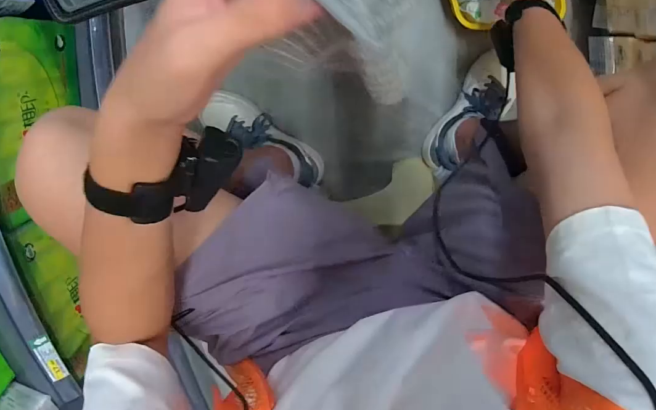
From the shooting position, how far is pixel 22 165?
0.279 metres

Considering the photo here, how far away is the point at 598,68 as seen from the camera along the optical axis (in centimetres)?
52.1

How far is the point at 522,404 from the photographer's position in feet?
0.711

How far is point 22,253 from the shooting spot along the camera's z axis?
1.641ft

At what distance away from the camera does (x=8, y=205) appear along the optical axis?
0.470 m

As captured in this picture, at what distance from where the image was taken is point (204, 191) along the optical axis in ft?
0.918

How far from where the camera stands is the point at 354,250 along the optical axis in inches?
17.88

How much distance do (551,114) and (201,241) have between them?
353 mm

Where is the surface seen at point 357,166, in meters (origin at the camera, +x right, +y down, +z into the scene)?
(0.059, -0.075, 0.746)

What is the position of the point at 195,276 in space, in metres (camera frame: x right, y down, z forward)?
(-0.135, 0.074, 0.368)

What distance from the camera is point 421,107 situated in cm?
71.2

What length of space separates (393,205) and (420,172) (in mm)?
124

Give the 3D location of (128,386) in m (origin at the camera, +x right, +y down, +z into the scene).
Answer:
(-0.156, 0.144, 0.244)

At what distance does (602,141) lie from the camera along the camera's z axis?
0.249 m
